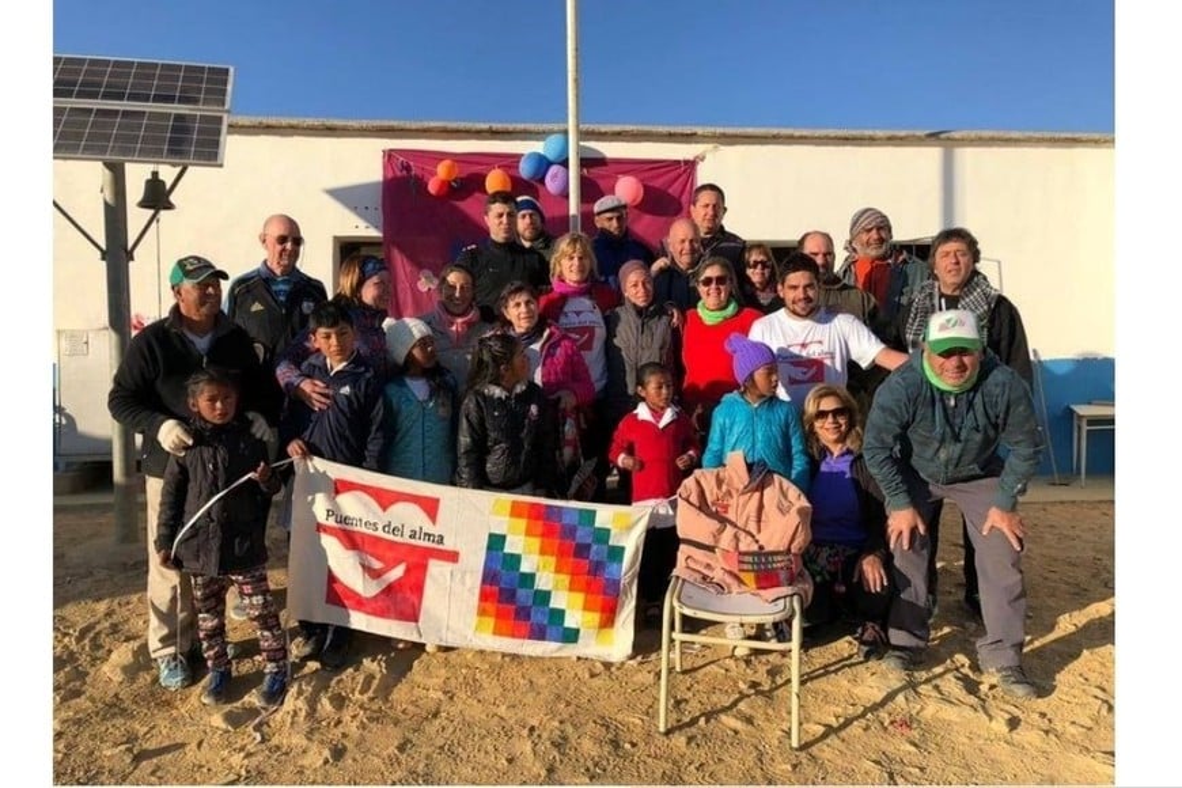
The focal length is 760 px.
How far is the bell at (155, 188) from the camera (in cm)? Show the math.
Endpoints: (155, 170), (155, 211)
Real size ≈ 28.6 cm
Size in the image = 211 - 170 = 41 px
Distance from the camera = focal length · real size / size in the image = 760 · 28.6 / 41 = 530.1 cm
